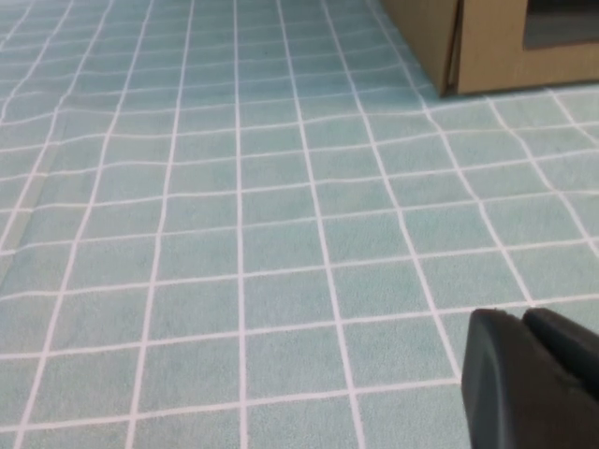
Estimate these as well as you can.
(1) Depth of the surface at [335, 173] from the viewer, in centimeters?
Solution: 38.5 centimeters
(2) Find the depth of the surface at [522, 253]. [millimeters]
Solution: 317 millimeters
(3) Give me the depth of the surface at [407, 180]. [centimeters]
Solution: 37.5 centimeters
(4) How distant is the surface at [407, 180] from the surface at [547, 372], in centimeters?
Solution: 29.5 centimeters
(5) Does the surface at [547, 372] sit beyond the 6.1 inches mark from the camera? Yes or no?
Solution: No
